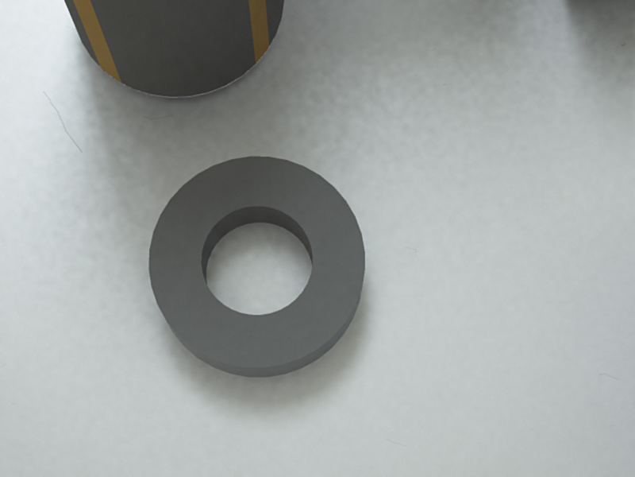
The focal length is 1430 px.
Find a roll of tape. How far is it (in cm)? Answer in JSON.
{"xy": [231, 208], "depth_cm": 41.3}
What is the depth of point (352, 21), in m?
0.447
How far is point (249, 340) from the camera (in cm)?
40.3
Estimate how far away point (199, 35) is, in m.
0.392
